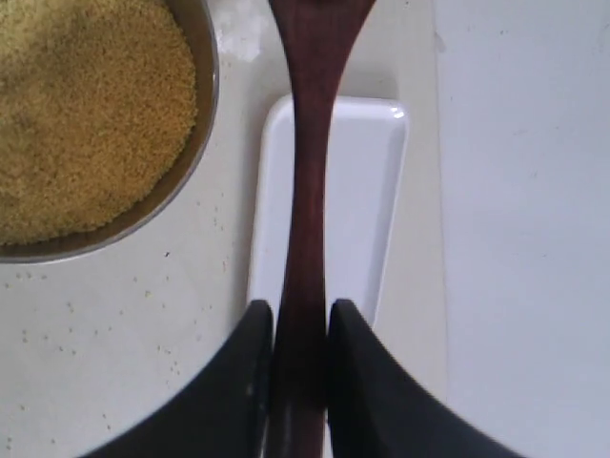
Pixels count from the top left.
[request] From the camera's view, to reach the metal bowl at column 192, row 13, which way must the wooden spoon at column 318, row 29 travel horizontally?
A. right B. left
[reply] B. left
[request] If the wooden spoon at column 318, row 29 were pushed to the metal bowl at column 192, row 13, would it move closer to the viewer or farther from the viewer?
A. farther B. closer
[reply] A. farther
